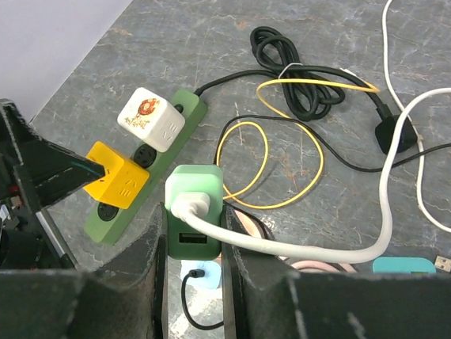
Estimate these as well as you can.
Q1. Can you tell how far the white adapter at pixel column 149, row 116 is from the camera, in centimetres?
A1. Roughly 37.6 cm.

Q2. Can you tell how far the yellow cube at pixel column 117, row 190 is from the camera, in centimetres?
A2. Roughly 38.7 cm.

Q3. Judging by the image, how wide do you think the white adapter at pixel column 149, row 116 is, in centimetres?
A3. Just about 7.6 cm.

